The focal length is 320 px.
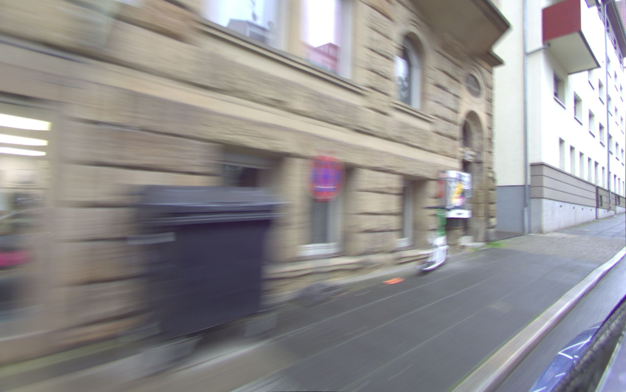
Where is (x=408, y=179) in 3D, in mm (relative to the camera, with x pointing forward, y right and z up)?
(7454, 2295, 290)

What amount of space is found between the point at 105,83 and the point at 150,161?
0.83 metres

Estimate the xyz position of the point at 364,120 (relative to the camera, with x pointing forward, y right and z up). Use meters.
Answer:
(5.63, 0.96, 1.20)

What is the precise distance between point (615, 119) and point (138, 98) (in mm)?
33015

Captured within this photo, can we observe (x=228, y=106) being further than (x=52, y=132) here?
Yes

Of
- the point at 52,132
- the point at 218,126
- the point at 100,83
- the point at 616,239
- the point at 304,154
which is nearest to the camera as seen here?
the point at 52,132

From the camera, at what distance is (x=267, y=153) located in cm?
471

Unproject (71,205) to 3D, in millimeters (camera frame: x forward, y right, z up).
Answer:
(2946, -2162, -118)

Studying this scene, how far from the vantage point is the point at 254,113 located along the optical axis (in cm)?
425

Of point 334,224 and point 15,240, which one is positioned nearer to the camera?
point 15,240

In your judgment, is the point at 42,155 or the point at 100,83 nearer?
the point at 42,155

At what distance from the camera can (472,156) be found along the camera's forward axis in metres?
9.25

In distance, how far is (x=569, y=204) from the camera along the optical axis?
1477 centimetres

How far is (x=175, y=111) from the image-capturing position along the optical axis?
11.6ft

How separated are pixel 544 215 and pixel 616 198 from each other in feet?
58.8

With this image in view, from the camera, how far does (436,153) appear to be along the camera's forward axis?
24.2ft

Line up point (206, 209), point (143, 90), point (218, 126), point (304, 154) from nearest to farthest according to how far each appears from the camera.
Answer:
point (206, 209) < point (143, 90) < point (218, 126) < point (304, 154)

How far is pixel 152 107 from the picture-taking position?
341cm

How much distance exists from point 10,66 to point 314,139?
10.8 ft

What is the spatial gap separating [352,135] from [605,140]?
83.5 feet

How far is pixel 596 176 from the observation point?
1927 cm

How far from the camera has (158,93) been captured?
348 cm

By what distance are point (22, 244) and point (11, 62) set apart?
1.48m
